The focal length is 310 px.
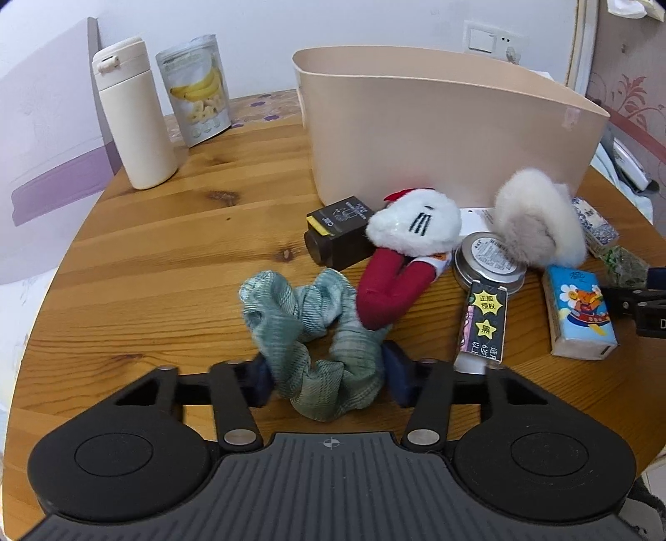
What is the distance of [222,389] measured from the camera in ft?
0.268

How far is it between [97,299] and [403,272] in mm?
233

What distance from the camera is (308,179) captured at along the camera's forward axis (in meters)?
0.294

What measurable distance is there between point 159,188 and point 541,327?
1.273 ft

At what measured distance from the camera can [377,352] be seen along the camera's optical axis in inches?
5.61

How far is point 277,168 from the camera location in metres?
0.314

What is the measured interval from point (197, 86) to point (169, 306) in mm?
325

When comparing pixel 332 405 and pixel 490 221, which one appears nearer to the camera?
pixel 332 405

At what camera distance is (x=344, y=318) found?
0.156 meters

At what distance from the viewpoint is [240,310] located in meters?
0.191

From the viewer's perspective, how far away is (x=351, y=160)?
0.197 m

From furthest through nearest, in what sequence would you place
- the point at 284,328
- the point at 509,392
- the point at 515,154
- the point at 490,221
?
the point at 490,221 → the point at 515,154 → the point at 284,328 → the point at 509,392

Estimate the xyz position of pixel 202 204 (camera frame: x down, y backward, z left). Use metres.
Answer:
(-0.065, -0.276, 0.125)

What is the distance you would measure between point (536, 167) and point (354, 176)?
0.501 feet

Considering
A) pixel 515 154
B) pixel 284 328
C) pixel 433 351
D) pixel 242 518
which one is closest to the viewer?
pixel 242 518

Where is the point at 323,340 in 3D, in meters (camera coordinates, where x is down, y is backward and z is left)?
(0.037, -0.169, 0.005)

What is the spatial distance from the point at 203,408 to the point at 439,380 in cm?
12.5

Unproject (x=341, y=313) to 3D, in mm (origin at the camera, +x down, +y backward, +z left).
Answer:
(21, -161, -5)

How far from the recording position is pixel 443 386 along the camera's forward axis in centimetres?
8.3

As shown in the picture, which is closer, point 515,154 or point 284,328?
point 284,328

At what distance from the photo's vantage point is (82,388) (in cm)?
14.8

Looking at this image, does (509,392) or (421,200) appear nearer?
(509,392)

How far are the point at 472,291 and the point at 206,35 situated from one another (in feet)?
1.559
